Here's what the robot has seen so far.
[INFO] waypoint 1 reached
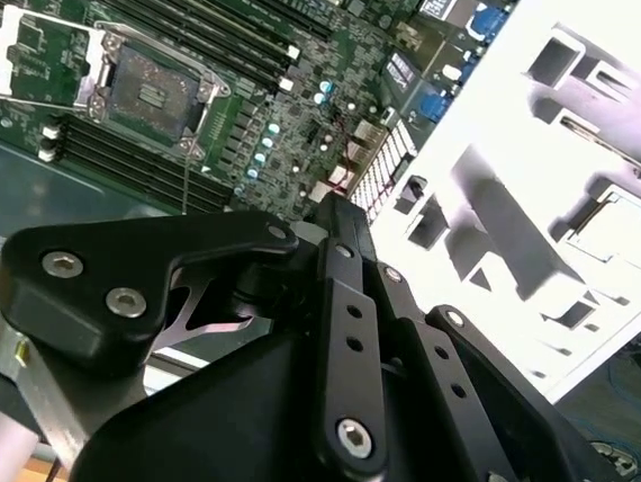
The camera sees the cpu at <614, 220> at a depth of 15 inches.
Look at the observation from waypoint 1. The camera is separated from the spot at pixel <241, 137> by 14 inches.
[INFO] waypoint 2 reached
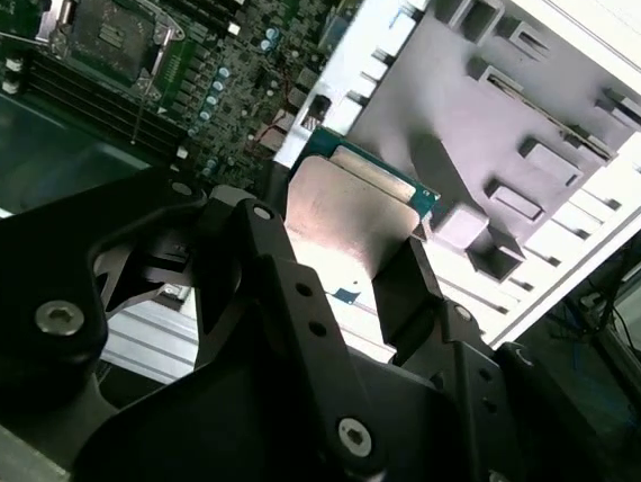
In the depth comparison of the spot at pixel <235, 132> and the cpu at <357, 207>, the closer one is the cpu at <357, 207>.
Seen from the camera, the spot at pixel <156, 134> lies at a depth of 16 inches.
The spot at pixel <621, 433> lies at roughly 76 inches from the camera.
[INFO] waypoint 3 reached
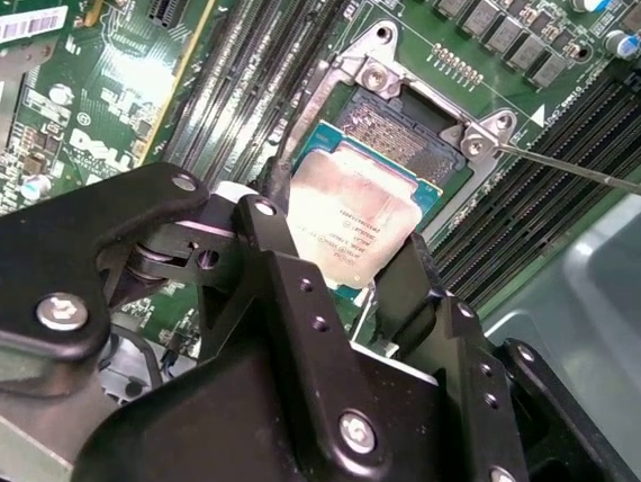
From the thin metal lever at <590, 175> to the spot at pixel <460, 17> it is 3 inches.
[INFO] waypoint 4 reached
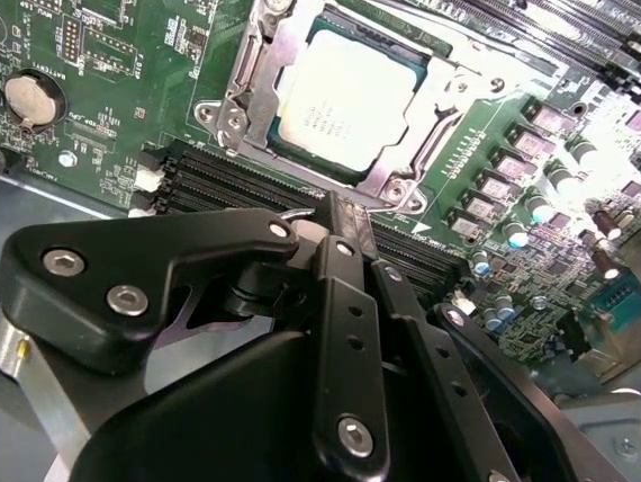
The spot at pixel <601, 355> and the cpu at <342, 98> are 6 inches apart.
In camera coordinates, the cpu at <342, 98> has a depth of 6 inches.
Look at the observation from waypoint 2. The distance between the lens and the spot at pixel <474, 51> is 15 inches.
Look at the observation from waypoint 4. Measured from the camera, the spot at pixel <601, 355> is 8 inches away.
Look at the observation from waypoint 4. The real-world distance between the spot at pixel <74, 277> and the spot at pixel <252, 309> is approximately 2 inches.
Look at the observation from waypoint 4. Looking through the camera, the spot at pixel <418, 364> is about 4 inches away.
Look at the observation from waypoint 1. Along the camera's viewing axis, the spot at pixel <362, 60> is 13 inches out.
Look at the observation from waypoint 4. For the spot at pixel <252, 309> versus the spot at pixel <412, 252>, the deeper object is the spot at pixel <412, 252>.
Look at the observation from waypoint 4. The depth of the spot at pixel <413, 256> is 8 inches.
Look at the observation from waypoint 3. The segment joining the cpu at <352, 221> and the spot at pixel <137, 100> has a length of 4 inches.
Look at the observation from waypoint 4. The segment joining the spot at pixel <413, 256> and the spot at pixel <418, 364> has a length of 5 inches.
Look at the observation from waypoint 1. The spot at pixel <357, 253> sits 5 inches from the camera.
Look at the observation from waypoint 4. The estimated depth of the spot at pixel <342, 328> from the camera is 3 inches.
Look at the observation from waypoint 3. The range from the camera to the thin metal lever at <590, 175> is 5 inches.
